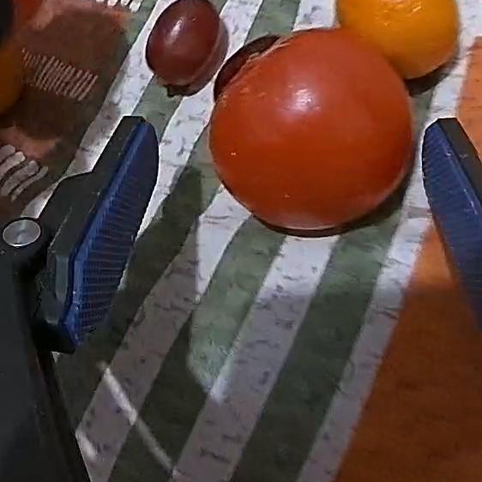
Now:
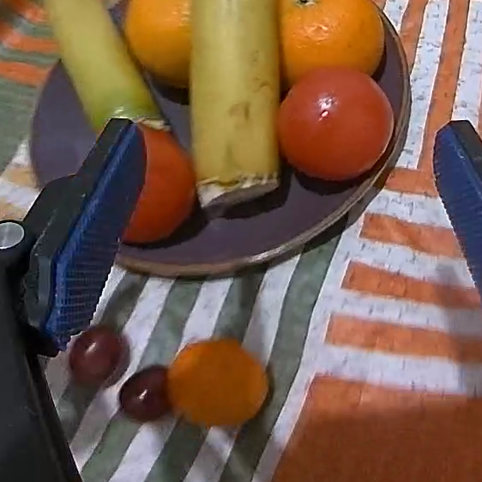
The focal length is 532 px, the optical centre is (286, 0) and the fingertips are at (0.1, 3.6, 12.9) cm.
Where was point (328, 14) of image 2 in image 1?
out of view
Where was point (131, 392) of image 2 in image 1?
[235, 73]
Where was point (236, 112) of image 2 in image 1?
out of view
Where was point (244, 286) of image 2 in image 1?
out of view
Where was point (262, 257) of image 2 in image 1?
out of view
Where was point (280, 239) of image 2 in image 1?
out of view
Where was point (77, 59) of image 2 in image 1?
out of view
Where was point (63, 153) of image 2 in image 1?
out of view
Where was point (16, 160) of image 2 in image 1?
out of view
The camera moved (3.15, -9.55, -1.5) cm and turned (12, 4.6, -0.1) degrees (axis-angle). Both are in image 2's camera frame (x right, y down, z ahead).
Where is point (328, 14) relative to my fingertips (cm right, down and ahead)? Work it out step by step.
In image 1: out of view, so can't triangulate
Estimated depth ≈ 23.5 cm
Right of the camera = (x − centre x) × depth / focal length = (328 − 286) × 23.5 / 532 = 1.9 cm
Down from the camera = (y − centre y) × depth / focal length = (14 − 0) × 23.5 / 532 = 0.6 cm
From the fingertips = (right, down, depth) − fingertips = (1.9, 0.6, 23.5) − (0.1, 3.6, 12.9) = (1.8, -3.0, 10.6) cm
Would closing now pinch that exact spot? no
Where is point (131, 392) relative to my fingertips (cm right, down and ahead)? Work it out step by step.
In image 1: (235, 73)
Lens distortion: too large to triangulate
Estimated depth ≈ 14.9 cm
Right of the camera ≈ -5.7 cm
Down from the camera ≈ 14.4 cm
From the fingertips = (right, down, depth) − fingertips = (-5.7, 14.4, 14.9) − (0.1, 3.6, 12.9) = (-5.8, 10.8, 2.0) cm
Would closing now pinch that exact spot? no
